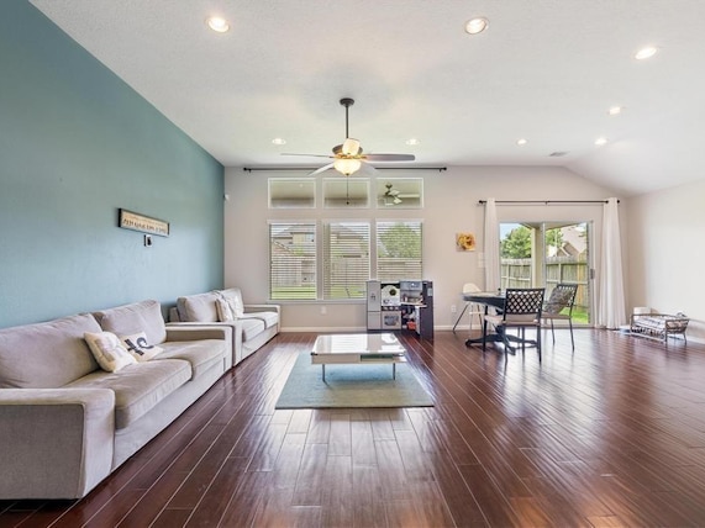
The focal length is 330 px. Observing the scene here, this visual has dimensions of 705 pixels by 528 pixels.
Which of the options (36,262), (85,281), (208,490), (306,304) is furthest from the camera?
(306,304)

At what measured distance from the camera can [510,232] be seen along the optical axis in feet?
21.4

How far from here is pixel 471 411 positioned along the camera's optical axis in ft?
9.07

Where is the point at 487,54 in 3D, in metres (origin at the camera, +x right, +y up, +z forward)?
(1.23, 1.91, 2.99)

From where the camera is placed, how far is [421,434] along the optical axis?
2374 mm

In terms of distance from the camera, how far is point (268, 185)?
6414 millimetres

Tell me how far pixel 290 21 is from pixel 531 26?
193 cm

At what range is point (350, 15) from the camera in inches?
98.8

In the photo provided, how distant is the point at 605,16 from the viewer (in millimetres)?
2540

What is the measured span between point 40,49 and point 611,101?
18.5 feet

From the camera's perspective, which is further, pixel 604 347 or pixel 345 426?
pixel 604 347

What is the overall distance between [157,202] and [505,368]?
15.6 ft

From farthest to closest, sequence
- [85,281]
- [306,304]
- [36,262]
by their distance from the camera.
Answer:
[306,304], [85,281], [36,262]

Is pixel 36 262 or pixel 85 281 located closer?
pixel 36 262

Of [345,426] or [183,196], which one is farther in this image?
[183,196]

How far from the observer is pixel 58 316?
8.75 ft

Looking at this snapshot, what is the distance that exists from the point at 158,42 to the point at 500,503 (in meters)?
4.12

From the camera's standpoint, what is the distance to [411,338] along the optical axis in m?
5.63

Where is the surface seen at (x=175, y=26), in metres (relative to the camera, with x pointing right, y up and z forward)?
(-1.41, 1.89, 2.62)

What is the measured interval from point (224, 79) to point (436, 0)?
85.4 inches

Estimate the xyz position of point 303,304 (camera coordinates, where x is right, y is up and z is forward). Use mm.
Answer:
(-960, -782, 6381)

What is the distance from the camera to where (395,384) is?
11.1 feet

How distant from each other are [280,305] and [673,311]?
271 inches
